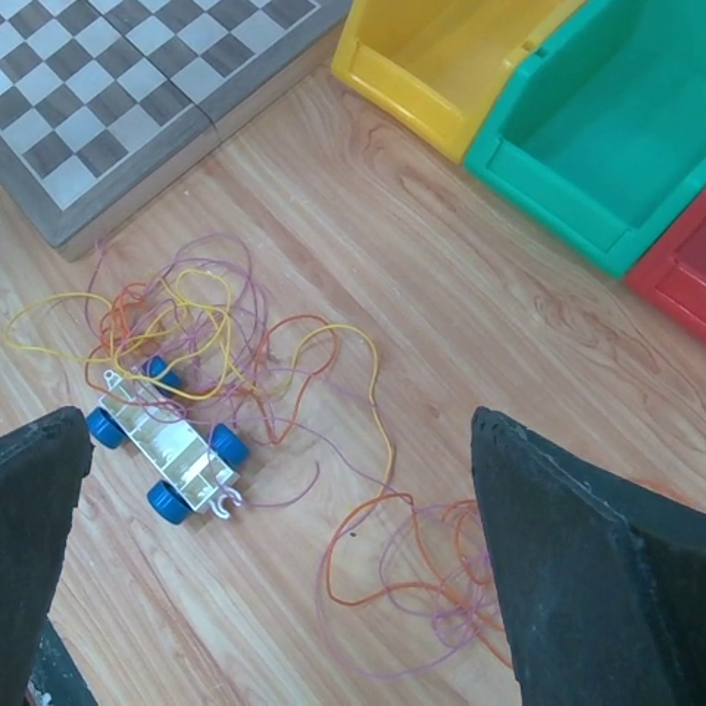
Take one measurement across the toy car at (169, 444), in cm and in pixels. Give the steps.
Actual size ≈ 11.1 cm
Edge pixels: (105, 379), (226, 503)
Apparent size = √((226 - 105)² + (503 - 379)²) = 173 px
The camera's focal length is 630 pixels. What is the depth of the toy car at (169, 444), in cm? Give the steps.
Depth = focal length · actual size / apparent size = 630 · 11.1 / 173 = 40.4 cm
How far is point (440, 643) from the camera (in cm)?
34.6
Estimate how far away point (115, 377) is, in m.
0.402
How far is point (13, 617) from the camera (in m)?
0.111
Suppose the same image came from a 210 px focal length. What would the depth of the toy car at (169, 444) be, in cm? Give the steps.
Depth = focal length · actual size / apparent size = 210 · 11.1 / 173 = 13.5 cm
